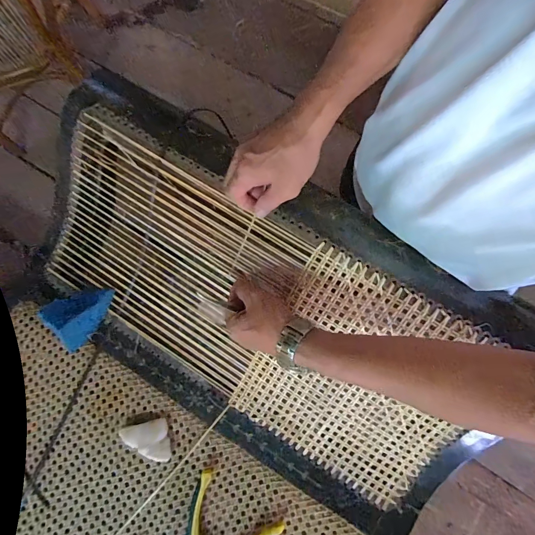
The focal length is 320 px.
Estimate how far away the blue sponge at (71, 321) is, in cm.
52.0
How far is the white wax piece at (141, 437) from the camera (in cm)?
49.0
